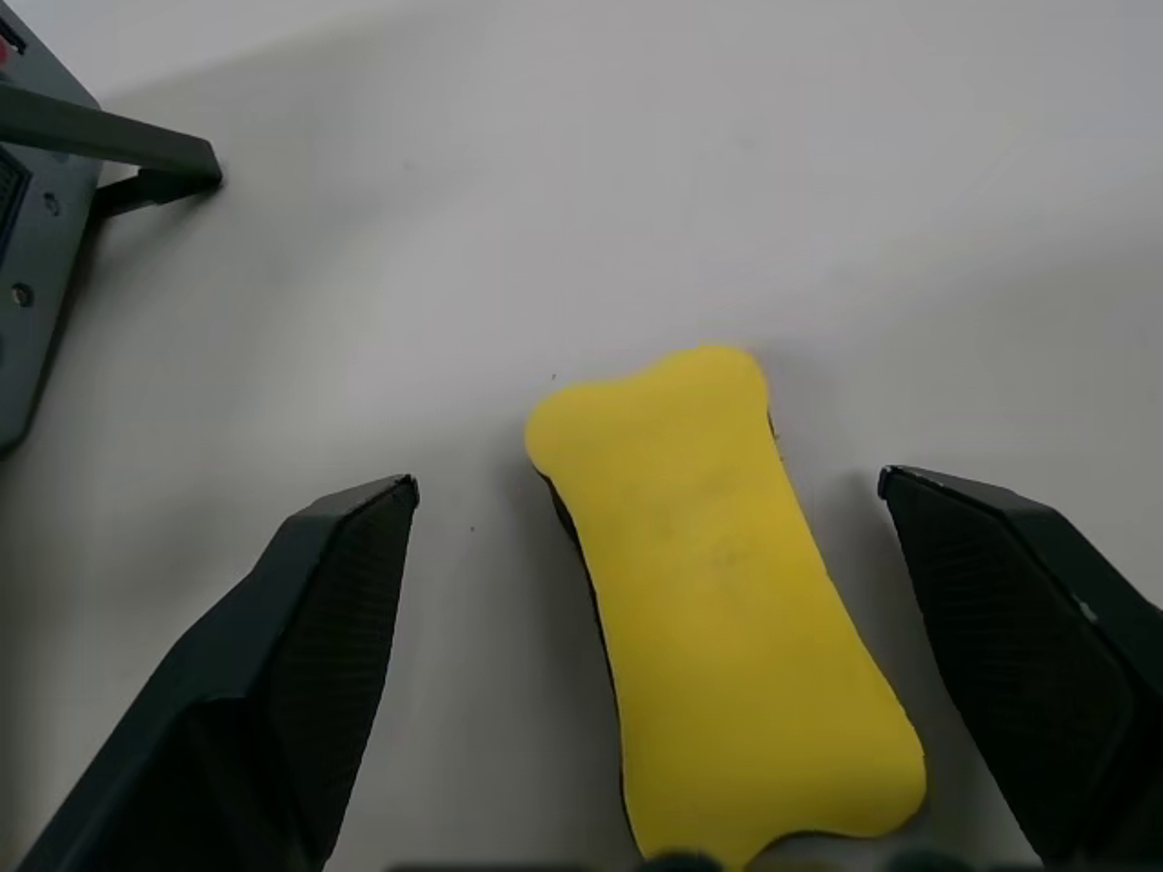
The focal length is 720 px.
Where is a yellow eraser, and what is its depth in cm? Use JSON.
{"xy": [765, 725], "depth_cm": 8.1}
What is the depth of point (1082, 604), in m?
0.06
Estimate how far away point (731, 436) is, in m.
0.10
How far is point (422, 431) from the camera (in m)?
0.13
